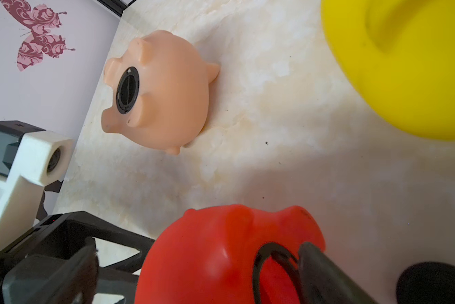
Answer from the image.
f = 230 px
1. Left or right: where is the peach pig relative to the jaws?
left
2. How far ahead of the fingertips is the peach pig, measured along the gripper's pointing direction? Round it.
0.13 m
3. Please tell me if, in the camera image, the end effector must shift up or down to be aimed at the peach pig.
up
